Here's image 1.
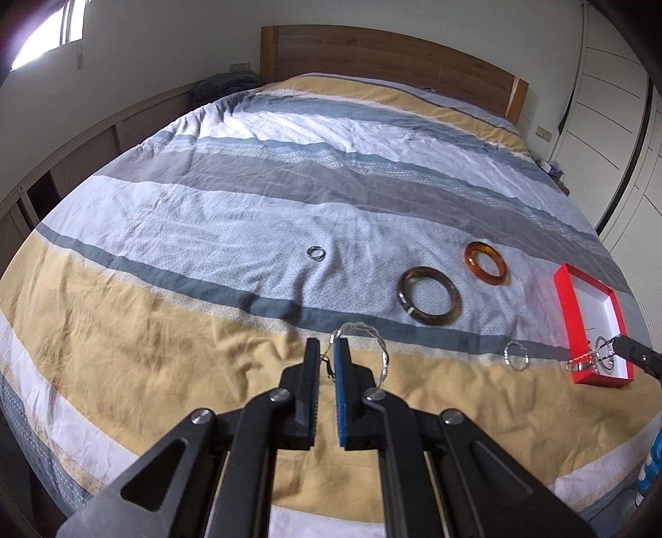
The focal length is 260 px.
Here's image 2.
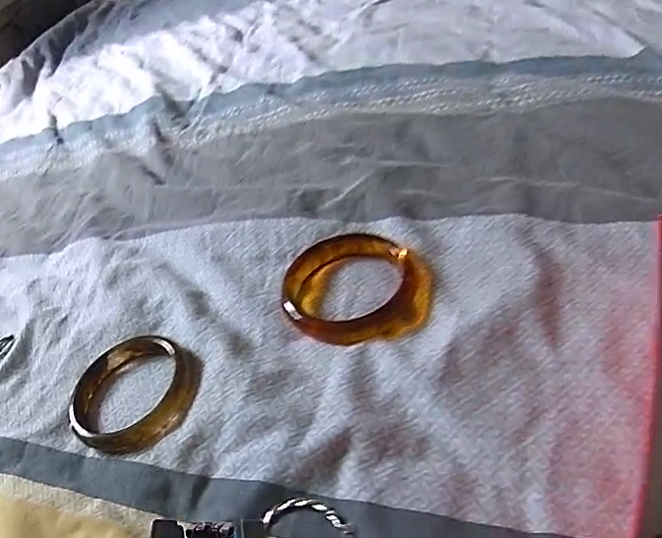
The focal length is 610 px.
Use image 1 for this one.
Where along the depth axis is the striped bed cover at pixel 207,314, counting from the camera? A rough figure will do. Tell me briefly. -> About 9 inches.
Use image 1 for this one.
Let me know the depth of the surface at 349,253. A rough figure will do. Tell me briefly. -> It's about 12 inches away.
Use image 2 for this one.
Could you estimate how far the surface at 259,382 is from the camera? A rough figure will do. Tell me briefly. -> Approximately 12 inches.
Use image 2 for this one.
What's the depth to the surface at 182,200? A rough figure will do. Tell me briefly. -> Somewhere near 18 inches.
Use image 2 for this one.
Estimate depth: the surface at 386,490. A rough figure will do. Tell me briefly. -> Its depth is about 9 inches.
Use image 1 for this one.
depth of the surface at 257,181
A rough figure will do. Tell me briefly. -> Depth: 16 inches.
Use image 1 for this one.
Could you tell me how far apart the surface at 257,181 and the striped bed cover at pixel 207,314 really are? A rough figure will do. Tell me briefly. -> Somewhere around 10 inches.
